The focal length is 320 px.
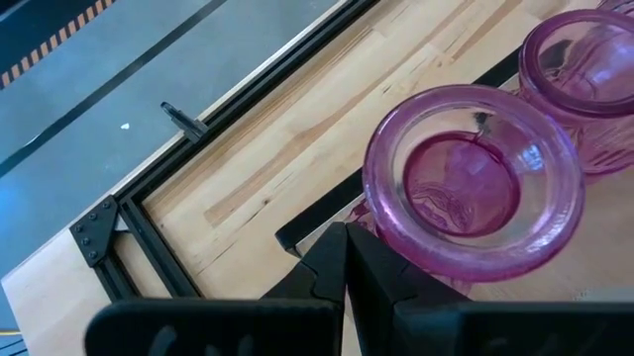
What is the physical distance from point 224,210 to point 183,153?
0.285ft

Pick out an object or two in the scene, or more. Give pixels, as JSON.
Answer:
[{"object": "wide-mouthed pink vase", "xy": [474, 183]}]

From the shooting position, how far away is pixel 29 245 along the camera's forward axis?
1397mm

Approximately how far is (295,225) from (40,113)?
2098 millimetres

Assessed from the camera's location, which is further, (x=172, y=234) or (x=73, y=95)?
(x=73, y=95)

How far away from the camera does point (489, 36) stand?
39.7cm

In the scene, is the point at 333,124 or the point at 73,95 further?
the point at 73,95

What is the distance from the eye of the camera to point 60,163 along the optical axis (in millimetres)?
1520

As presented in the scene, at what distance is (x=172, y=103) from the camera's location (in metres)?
1.536

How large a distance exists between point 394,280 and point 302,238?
0.348 ft

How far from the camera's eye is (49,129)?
5.267ft

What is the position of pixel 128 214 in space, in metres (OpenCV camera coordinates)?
(-0.219, 0.039, 0.366)

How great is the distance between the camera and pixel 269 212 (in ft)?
1.187

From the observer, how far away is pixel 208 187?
1.260 feet

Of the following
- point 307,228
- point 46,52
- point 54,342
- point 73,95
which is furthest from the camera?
point 46,52

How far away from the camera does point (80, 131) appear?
1569mm

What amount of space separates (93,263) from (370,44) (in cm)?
41.9

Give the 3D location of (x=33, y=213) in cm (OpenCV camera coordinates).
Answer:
(-130.9, 14.9, 145.3)
